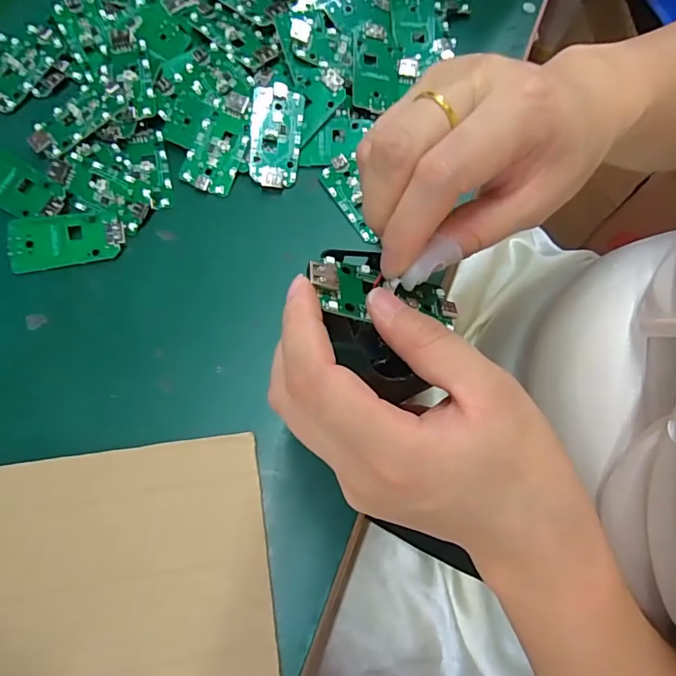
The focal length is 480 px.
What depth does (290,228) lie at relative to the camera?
30.7 cm

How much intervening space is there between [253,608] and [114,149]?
280 millimetres

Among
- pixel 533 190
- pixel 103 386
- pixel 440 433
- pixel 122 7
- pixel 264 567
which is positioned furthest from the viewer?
pixel 122 7

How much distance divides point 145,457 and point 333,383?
14.1 cm

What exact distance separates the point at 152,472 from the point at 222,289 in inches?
4.34

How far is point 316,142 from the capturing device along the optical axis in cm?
32.0

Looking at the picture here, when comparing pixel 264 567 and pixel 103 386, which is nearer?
pixel 264 567

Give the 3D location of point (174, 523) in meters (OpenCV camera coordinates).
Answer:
(-0.080, 0.092, 0.237)

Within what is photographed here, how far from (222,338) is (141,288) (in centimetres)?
5.7

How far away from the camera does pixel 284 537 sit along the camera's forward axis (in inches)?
9.44

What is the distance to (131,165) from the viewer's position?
31.1 cm

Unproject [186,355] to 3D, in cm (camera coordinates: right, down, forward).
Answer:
(-8.4, 1.0, 27.3)

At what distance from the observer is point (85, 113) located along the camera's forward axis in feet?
1.028

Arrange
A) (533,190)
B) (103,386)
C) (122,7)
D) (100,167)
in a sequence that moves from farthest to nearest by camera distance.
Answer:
(122,7) → (100,167) → (103,386) → (533,190)

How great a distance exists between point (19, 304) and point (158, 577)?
0.555 ft

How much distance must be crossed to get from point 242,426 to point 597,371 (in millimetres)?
208

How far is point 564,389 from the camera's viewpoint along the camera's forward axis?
0.947 feet

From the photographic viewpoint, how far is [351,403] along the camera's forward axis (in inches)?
5.86

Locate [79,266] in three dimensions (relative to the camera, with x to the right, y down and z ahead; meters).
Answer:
(-0.149, -0.040, 0.287)

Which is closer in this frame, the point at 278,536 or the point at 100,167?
the point at 278,536

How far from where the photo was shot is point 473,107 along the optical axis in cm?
16.4

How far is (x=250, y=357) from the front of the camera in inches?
10.80

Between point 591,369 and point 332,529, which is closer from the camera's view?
point 332,529
